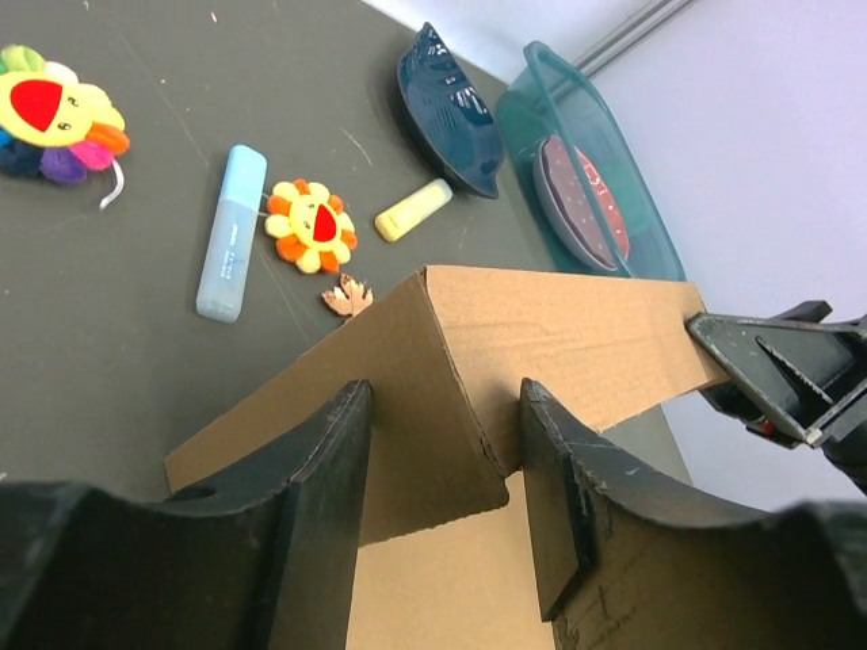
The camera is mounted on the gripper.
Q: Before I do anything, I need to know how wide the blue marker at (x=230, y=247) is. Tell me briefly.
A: 2.2 cm wide.
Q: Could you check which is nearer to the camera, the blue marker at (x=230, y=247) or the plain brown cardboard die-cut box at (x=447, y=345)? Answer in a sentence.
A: It's the plain brown cardboard die-cut box.
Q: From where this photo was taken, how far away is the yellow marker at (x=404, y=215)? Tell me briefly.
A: Looks like 42.8 cm.
